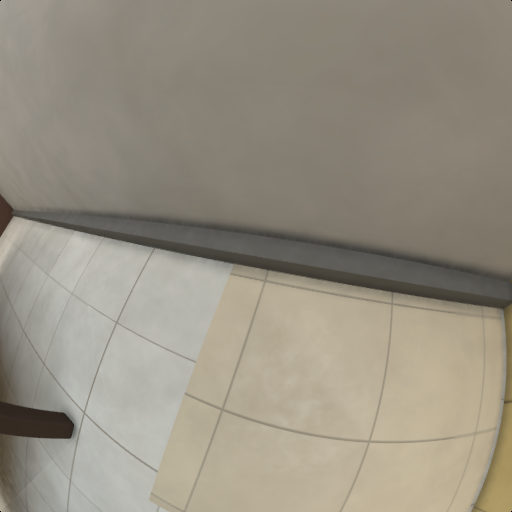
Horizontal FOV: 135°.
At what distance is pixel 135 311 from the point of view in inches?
21.35

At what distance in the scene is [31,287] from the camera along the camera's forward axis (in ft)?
2.30

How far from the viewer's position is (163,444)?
33.6 cm

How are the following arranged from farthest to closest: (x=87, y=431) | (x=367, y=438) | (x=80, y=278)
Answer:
(x=80, y=278), (x=87, y=431), (x=367, y=438)

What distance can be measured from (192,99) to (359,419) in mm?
665

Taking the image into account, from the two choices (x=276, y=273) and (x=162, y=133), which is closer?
(x=162, y=133)

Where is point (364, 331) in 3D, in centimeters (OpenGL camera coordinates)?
(24.0, -16.7, -42.1)

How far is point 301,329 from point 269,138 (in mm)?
384

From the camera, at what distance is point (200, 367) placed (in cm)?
43.6

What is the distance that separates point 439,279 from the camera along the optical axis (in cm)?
38.6

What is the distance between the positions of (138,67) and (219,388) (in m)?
0.64

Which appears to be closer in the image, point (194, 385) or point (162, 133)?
point (162, 133)

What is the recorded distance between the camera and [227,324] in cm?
48.6

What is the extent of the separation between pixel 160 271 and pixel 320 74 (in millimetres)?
612

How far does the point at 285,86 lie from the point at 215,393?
0.57 metres

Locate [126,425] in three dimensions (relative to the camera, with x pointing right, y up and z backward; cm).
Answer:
(-32.8, -42.9, -36.2)

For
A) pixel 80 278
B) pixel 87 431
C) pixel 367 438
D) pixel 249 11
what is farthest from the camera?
pixel 80 278

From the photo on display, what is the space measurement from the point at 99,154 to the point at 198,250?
39.8 cm

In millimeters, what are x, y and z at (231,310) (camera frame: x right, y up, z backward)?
(-58, -129, -504)

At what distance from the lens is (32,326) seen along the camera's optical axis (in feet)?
1.86

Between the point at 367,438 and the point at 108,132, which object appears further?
the point at 108,132

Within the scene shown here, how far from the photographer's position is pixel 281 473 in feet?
0.92

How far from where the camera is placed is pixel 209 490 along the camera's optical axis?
264 mm
